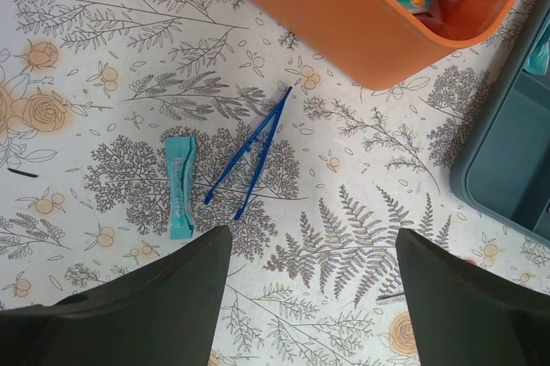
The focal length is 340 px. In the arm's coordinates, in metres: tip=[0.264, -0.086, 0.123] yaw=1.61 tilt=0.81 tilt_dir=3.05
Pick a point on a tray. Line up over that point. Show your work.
Tray: at (524, 149)
Spot straight below the gripper: (295, 205)
Error right in the image: about 0.192 m
Error up in the image: about 0.046 m
Image right, in the arm's axes = (cos(yaw), sin(yaw)) = (cos(1.61), sin(1.61)) = (-0.039, 0.999)
Image up, in the arm's axes = (-sin(yaw), cos(yaw)) = (-0.999, -0.039)
Move = error right * image right + error up * image up = 0.192 * (-0.039, 0.999) + 0.046 * (-0.999, -0.039) = (-0.053, 0.190) m
Goal = tip + move = (0.264, -0.086) + (-0.053, 0.190) = (0.211, 0.104) m
Distance to move = sqrt((-0.053)^2 + 0.190^2) = 0.197 m
Already lined up (within 0.02 m)? 0.197 >= 0.02, so no
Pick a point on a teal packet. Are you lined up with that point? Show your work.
Teal packet: at (179, 145)
Spot straight below the gripper: (295, 205)
Error right in the image: about -0.086 m
Error up in the image: about 0.045 m
Image right, in the arm's axes = (cos(yaw), sin(yaw)) = (cos(1.61), sin(1.61)) = (-0.039, 0.999)
Image up, in the arm's axes = (-sin(yaw), cos(yaw)) = (-0.999, -0.039)
Move = error right * image right + error up * image up = -0.086 * (-0.039, 0.999) + 0.045 * (-0.999, -0.039) = (-0.042, -0.088) m
Goal = tip + move = (0.264, -0.086) + (-0.042, -0.088) = (0.222, -0.174) m
Distance to move = sqrt((-0.042)^2 + (-0.088)^2) = 0.098 m
Lined up (within 0.02 m)? 0.098 >= 0.02, so no
